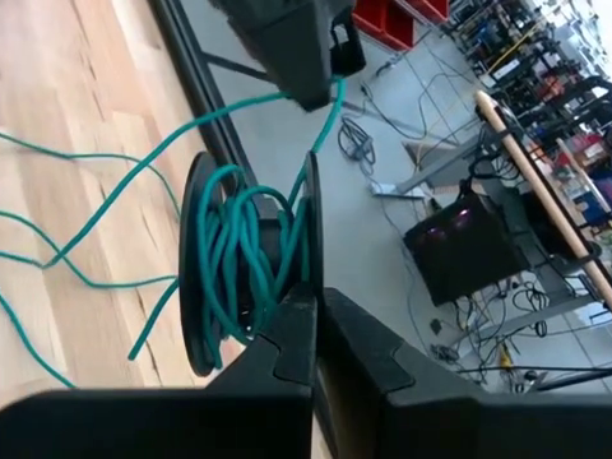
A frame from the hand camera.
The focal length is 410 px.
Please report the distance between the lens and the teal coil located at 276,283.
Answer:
~0.1 meters.
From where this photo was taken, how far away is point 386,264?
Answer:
~2.2 meters.
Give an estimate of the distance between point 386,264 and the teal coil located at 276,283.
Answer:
~2.1 meters.
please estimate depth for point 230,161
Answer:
~0.4 meters.
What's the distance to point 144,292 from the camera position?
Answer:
~0.3 meters.
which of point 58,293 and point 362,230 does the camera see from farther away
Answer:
Point 362,230.
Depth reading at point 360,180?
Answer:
~2.4 meters.
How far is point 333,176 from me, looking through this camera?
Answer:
~2.2 meters.
